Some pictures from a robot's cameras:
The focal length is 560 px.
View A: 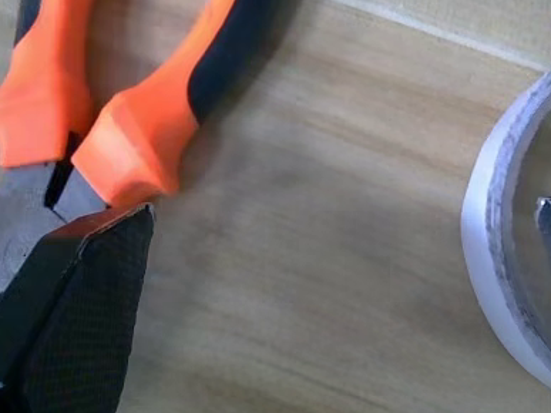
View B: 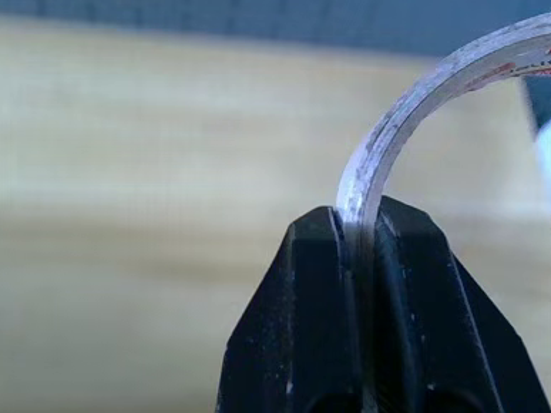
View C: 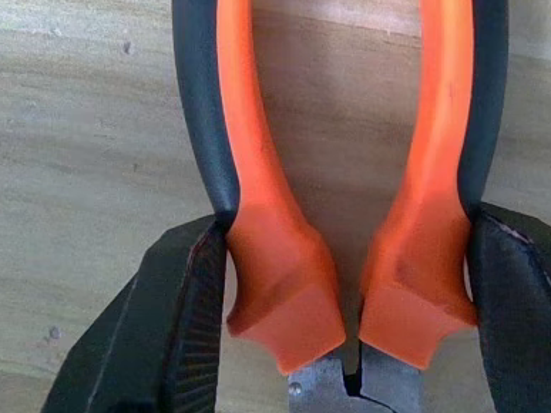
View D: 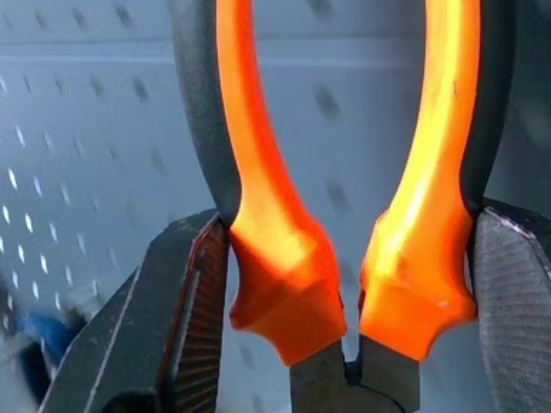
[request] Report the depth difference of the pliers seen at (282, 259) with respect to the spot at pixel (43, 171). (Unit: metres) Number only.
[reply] -0.157
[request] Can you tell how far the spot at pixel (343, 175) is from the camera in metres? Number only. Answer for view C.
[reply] 0.103
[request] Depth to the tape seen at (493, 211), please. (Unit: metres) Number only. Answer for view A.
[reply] 0.115
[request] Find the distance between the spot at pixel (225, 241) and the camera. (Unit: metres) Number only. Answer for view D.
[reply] 0.089
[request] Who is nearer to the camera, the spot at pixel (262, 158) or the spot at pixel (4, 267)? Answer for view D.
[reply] spot at pixel (262, 158)
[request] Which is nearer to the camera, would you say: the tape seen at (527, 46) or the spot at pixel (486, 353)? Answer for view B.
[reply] spot at pixel (486, 353)
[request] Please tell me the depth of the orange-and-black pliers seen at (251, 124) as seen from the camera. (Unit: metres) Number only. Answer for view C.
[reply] 0.087
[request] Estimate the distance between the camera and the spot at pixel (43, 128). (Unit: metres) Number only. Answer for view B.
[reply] 0.281
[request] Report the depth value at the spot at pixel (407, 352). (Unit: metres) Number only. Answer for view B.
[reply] 0.063
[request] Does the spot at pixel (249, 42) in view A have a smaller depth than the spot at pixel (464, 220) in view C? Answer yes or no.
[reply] No
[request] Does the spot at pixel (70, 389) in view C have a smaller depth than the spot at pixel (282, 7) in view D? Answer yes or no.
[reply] Yes
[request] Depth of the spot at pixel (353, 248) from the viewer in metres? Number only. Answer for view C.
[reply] 0.106
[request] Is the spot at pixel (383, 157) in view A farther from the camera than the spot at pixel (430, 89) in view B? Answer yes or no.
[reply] Yes
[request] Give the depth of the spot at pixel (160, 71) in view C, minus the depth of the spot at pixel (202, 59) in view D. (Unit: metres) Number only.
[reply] 0.027
